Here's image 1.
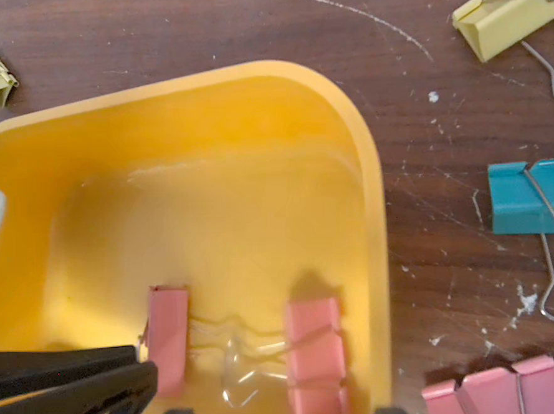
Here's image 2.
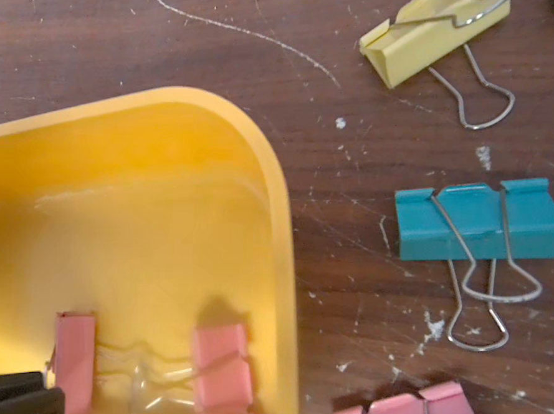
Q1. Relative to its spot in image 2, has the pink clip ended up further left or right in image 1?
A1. Right

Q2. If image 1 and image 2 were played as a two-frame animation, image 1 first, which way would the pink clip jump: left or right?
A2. Left

